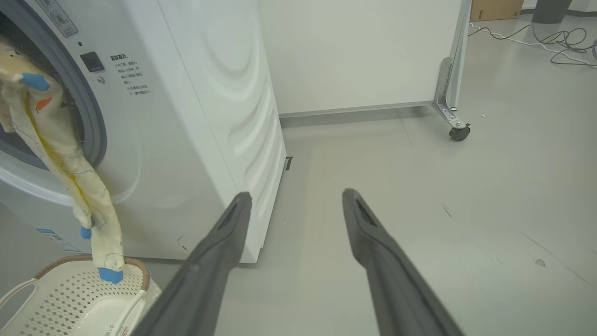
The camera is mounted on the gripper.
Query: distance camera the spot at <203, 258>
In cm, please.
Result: 7.4 cm
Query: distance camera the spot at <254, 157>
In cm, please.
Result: 52.7 cm
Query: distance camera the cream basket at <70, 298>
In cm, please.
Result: 47.6 cm
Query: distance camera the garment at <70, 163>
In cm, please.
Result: 35.7 cm
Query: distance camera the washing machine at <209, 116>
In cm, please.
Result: 34.8 cm
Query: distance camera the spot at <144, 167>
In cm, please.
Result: 35.4 cm
